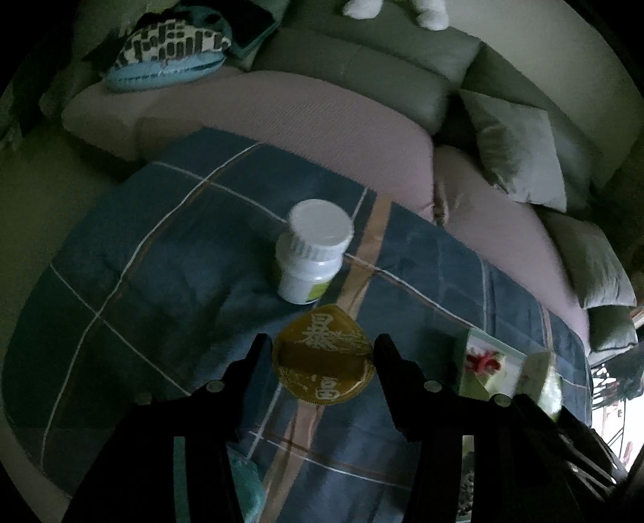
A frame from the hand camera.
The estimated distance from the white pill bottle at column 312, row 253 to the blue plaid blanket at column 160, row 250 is 169 mm.
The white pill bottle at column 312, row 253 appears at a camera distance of 171 mm.
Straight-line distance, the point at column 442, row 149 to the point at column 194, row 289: 837 mm.
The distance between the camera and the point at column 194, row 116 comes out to 403 mm.
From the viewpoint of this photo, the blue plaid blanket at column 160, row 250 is 219 mm away.
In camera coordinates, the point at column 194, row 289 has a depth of 215 mm.
